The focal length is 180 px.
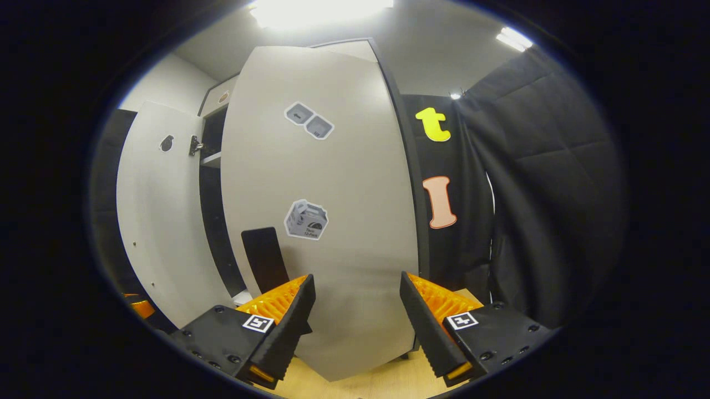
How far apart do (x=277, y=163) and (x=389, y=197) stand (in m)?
0.177

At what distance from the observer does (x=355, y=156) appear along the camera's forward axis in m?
0.247

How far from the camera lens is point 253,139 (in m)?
0.241

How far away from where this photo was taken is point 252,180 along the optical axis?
0.803 feet

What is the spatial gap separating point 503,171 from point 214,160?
3.869 ft

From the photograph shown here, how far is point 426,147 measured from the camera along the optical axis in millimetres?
912

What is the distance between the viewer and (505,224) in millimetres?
700

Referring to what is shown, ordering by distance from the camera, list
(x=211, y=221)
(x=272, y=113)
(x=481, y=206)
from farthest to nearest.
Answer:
(x=481, y=206), (x=211, y=221), (x=272, y=113)

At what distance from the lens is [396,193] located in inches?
9.85

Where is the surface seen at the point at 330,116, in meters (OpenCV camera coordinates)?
(-0.039, -0.153, 0.243)

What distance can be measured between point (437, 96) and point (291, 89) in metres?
1.182

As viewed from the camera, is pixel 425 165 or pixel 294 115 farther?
pixel 425 165

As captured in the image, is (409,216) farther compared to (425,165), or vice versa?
(425,165)

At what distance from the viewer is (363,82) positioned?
242 mm

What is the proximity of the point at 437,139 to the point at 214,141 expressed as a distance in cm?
107.8

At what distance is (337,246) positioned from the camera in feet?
0.826

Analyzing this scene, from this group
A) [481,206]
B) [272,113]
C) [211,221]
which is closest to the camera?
[272,113]

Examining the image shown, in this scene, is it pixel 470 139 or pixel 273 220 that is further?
pixel 470 139

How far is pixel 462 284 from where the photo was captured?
862 millimetres

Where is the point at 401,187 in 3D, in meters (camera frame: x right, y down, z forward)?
(0.066, -0.026, 0.250)

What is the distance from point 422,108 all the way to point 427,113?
48 millimetres

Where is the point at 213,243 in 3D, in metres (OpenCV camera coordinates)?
(-0.380, 0.121, 0.349)

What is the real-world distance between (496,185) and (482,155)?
214mm
